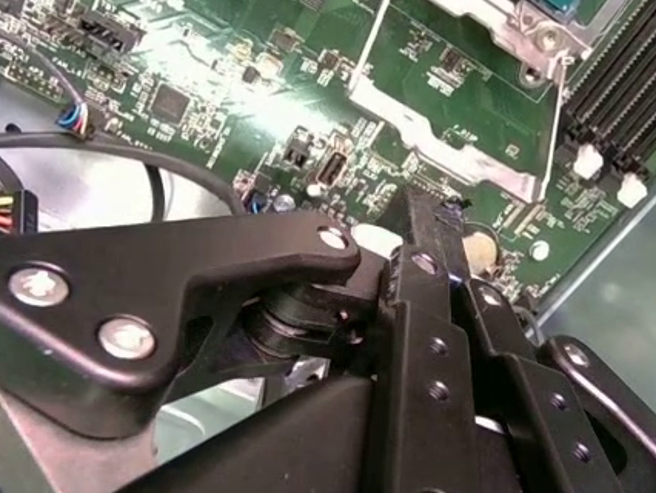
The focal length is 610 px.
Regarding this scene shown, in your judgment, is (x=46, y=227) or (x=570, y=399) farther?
(x=46, y=227)

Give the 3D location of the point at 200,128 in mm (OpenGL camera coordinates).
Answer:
(-45, 42, -220)

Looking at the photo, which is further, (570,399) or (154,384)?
(570,399)

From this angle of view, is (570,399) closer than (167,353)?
No

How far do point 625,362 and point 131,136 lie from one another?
0.19 meters

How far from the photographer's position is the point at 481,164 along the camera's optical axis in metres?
0.20

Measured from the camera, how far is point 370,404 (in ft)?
0.27

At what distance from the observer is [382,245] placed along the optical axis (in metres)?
0.14

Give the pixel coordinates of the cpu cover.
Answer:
(436, 151)

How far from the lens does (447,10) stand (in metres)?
0.18

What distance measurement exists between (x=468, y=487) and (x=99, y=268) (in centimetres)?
5.2

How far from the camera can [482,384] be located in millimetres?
104

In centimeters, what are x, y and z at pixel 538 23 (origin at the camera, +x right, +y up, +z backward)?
(6.7, 7.1, -18.9)

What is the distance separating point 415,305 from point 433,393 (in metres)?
0.02

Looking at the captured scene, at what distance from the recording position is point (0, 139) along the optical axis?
207 mm

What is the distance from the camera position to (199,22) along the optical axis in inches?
7.97

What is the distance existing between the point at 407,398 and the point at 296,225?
46 millimetres

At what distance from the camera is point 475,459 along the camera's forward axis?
0.236 ft
